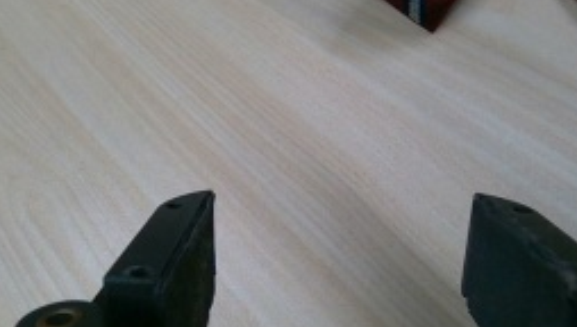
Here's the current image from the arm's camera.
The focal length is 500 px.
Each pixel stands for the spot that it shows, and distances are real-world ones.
1. What distance is there between the spot at (573, 1) and the spot at (555, 91)?
3.3cm.
2. How far is it from the spot at (332, 162) over to the spot at (400, 19)?
5.7cm.
3. From where this photo was taken, how far away is the spot at (332, 162)?
16.6cm.
4. Range to the spot at (559, 46)?
15.7cm.
5. What's the range from the camera to the spot at (373, 235)?
15.4cm.
6. For this image, determine the depth of the spot at (555, 91).
15.3cm.
7. Give me the depth of the spot at (573, 1).
16.1cm.
8. What's the distance from my viewpoint to the spot at (400, 19)?
17.7cm.
